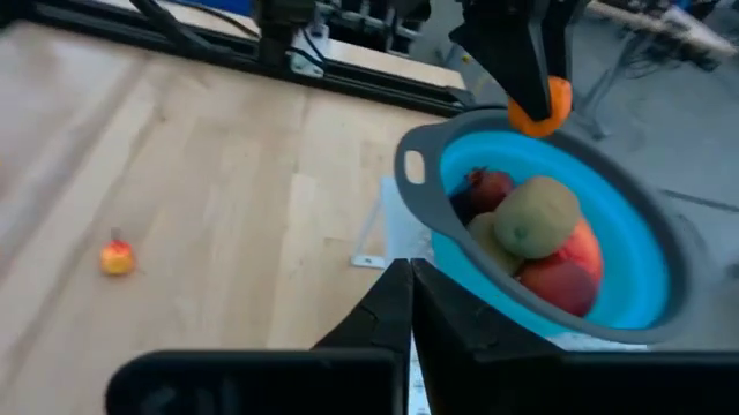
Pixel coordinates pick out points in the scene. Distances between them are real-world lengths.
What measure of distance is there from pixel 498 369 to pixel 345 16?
0.942 m

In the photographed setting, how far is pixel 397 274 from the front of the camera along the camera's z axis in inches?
3.62

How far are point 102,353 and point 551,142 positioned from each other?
0.431 m

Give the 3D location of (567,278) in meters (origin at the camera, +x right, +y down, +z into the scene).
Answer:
(0.122, 0.043, 0.230)

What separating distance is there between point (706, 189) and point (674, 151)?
43.2cm

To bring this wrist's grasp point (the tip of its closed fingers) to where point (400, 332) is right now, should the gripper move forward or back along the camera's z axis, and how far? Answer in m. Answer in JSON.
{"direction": "back", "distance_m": 0.046}

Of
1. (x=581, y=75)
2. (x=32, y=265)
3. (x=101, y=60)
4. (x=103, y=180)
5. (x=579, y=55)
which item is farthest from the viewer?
(x=579, y=55)

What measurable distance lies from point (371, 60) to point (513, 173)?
1.625 feet

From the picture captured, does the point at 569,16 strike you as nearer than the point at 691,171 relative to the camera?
Yes

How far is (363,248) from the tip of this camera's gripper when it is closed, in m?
0.352

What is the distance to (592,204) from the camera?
1.061 ft

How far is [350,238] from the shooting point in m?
0.464

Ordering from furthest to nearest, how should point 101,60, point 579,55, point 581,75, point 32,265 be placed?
point 579,55 > point 581,75 > point 101,60 > point 32,265

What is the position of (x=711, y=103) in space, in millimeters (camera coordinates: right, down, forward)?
(3758, -1173, 4072)

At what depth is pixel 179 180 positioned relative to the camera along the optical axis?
0.444 metres

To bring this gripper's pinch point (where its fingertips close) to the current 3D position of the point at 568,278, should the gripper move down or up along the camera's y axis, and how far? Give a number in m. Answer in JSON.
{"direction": "down", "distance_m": 0.024}

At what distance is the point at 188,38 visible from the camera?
1.879ft

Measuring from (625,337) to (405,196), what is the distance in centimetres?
14.2

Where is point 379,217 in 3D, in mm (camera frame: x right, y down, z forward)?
(10, 11, 498)

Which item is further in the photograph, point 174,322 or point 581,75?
point 581,75

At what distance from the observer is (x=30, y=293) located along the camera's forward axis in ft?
1.070

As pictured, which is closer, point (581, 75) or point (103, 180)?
point (103, 180)

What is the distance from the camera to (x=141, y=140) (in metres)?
0.465

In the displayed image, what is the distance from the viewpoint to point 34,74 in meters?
0.482

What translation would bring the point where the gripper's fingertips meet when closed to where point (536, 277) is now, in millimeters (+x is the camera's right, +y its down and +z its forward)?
(95, 25, 128)

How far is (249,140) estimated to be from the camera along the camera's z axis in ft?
1.707
